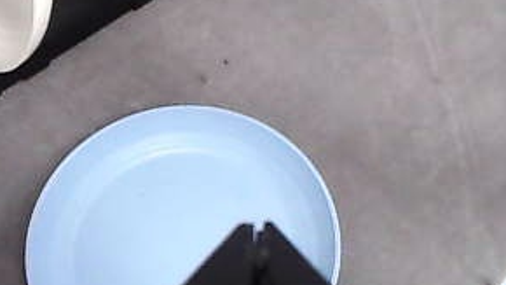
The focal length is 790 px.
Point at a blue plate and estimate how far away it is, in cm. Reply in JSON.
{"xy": [180, 238], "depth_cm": 52.9}
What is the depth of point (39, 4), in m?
0.490
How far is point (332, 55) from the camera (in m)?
0.627
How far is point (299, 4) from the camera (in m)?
0.653
